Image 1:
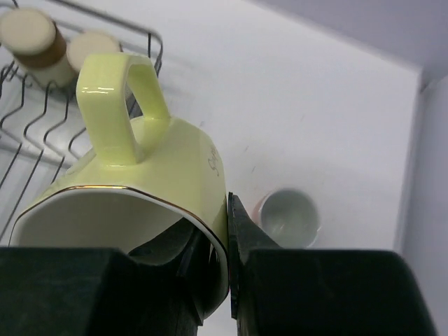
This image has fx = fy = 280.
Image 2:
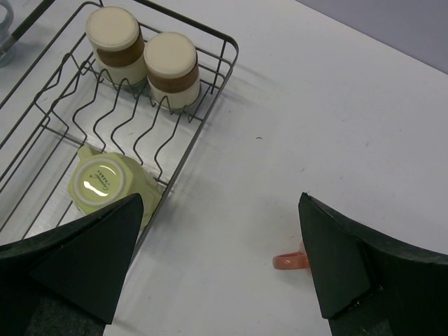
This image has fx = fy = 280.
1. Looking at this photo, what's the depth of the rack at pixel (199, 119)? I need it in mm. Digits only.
429
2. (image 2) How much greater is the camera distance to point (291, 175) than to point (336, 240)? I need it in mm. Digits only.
324
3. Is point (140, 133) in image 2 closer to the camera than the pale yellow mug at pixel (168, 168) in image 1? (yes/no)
no
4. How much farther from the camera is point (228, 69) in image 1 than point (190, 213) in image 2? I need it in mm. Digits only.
94
